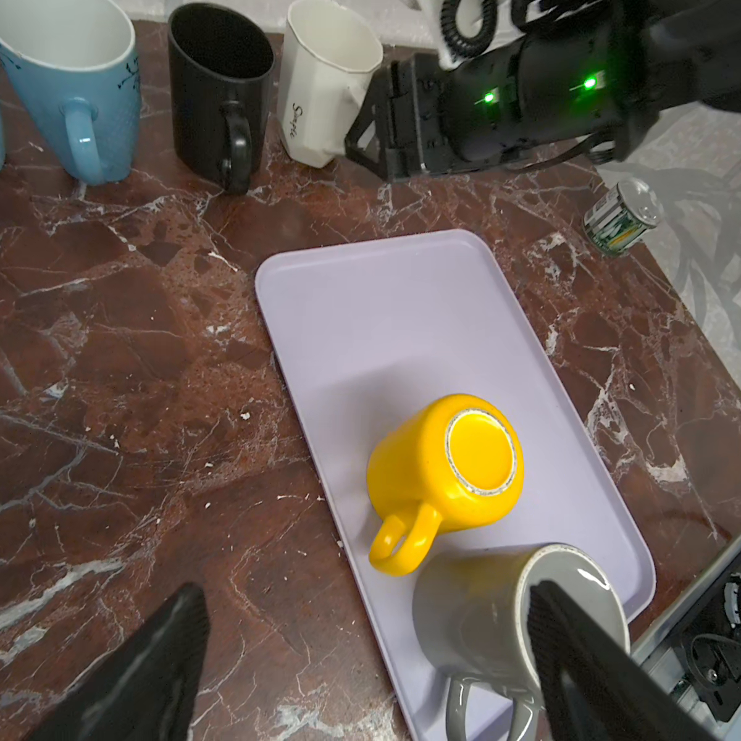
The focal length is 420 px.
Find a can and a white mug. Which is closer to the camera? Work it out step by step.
Can: pixel (628, 212), depth ≈ 52.0 cm
White mug: pixel (336, 78), depth ≈ 34.3 cm
Comparison: 34.3 < 52.0
Closer: white mug
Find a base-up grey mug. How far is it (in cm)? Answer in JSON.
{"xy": [472, 595], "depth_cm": 24.7}
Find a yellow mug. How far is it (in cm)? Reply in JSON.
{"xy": [447, 467], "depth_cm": 24.7}
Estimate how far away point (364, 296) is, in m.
0.396
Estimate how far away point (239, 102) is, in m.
0.325
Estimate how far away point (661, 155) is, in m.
0.639
